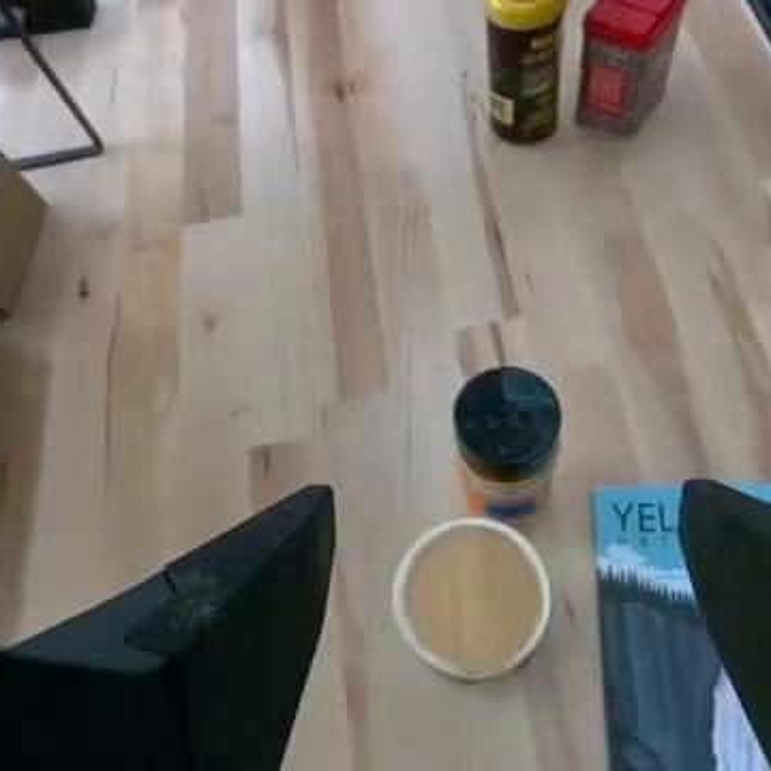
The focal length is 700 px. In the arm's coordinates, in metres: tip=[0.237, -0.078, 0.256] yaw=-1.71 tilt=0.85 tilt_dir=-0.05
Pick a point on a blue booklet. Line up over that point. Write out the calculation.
Blue booklet: pixel (677, 724)
Where the gripper would land: (511, 653)
Offset right in the picture ≈ 0.075 m
Offset up in the picture ≈ -0.019 m
Picture right, in the arm's axes = (cos(yaw), sin(yaw)) = (cos(-1.71), sin(-1.71)) = (-0.139, -0.990)
Picture up, in the arm's axes = (-sin(yaw), cos(yaw)) = (0.990, -0.139)
Move = offset right × picture right + offset up × picture up = 0.075 × (-0.139, -0.990) + (-0.019) × (0.990, -0.139) = (-0.029, -0.072) m
Goal = tip + move = (0.237, -0.078) + (-0.029, -0.072) = (0.208, -0.150) m
Distance to move = √((-0.029)² + (-0.072)²) = 0.078 m
Lined up before moving (within 0.02 m)? 0.078 ≥ 0.02, so no
